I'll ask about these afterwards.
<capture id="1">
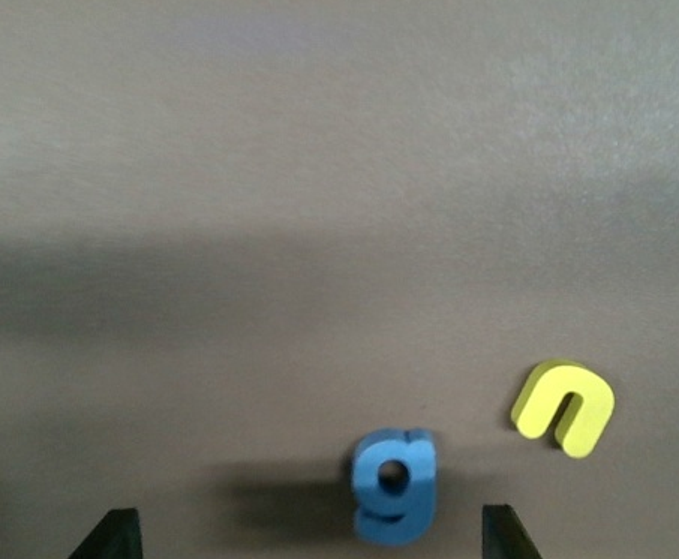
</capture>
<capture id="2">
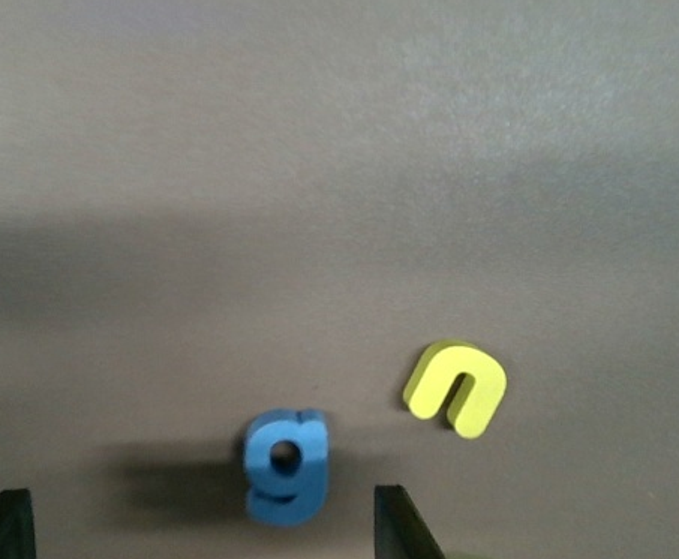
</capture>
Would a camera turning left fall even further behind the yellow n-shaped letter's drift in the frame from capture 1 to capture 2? no
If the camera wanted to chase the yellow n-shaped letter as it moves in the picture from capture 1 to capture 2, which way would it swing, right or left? left
